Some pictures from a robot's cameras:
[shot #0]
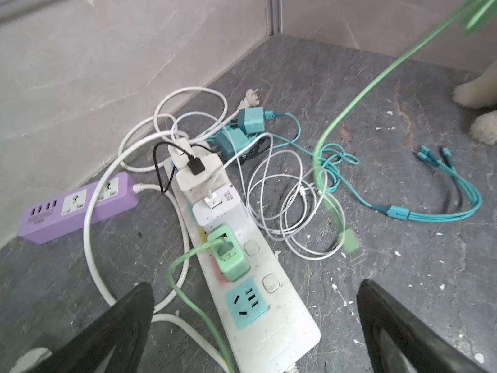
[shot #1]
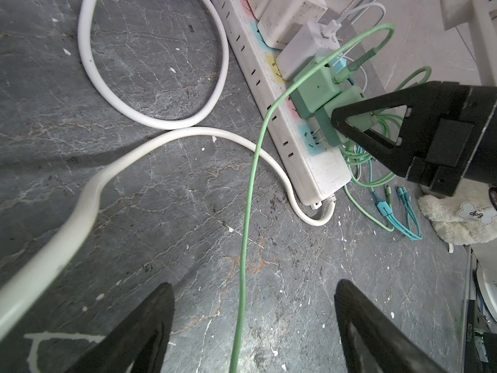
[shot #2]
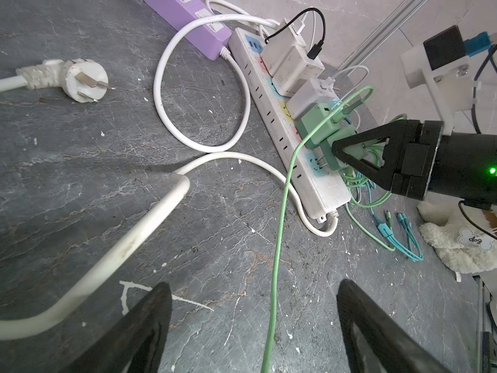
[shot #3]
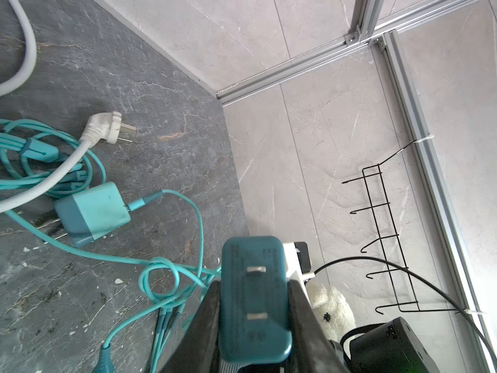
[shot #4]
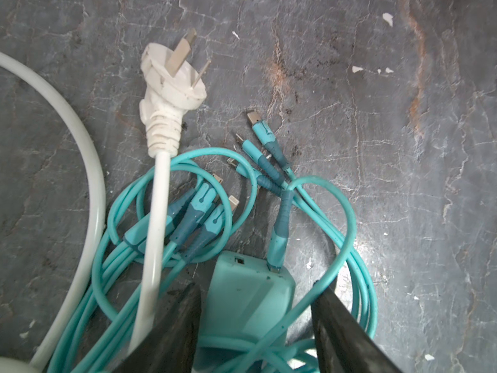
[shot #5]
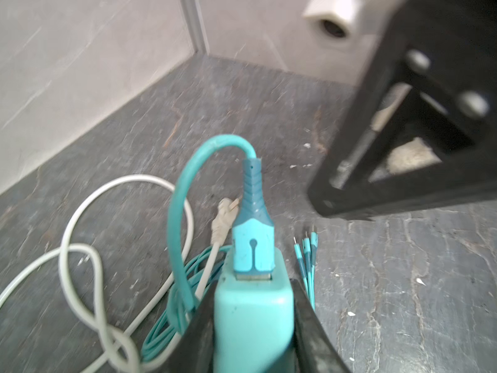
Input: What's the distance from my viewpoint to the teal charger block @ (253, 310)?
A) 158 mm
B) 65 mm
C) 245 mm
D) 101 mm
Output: B
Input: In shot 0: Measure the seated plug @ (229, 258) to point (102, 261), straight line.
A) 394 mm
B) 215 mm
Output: B
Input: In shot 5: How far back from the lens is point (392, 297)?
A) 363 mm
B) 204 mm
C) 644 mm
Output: B
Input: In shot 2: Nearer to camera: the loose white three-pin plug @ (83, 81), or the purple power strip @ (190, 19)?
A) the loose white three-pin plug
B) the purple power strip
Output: A
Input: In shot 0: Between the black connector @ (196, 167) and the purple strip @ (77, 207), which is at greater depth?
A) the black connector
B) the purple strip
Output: B
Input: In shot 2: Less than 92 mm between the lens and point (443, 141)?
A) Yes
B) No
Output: B
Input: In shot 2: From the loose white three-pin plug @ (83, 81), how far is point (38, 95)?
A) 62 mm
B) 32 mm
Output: B
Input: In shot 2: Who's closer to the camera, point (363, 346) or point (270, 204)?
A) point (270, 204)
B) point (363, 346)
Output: B
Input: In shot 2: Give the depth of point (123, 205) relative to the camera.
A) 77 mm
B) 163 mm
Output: B
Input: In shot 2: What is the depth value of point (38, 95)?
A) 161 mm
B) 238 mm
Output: A
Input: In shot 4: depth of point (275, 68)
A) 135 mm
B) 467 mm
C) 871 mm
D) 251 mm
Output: A
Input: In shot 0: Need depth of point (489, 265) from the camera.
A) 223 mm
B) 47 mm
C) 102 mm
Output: A
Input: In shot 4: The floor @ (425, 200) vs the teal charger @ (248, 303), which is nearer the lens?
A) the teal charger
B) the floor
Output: A
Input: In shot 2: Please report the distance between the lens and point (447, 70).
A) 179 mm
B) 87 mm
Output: A
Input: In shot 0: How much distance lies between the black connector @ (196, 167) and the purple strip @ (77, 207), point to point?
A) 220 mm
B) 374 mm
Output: A
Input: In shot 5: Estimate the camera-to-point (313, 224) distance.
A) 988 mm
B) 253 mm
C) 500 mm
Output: B
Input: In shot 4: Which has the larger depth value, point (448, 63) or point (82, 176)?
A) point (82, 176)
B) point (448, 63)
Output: B
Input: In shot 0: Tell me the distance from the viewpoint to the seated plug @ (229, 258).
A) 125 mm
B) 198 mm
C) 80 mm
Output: B
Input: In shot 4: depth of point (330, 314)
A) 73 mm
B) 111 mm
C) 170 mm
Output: A
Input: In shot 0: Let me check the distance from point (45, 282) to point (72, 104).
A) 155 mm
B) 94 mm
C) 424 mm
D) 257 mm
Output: D
